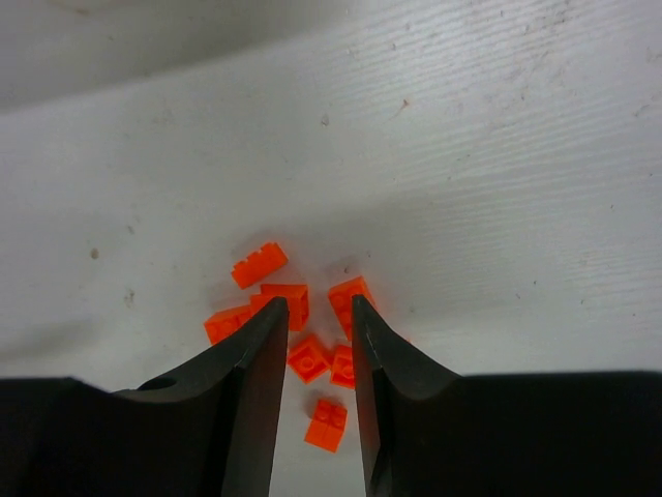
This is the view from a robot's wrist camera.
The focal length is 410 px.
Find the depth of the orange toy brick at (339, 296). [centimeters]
~18.0 cm
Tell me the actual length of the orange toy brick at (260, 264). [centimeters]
~2.5 cm
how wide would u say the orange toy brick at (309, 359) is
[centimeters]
~1.8 cm
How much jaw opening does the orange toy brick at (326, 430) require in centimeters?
~1.5 cm
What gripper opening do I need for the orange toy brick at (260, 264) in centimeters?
~1.1 cm
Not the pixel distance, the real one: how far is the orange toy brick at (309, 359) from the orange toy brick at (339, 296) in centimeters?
~3.2 cm
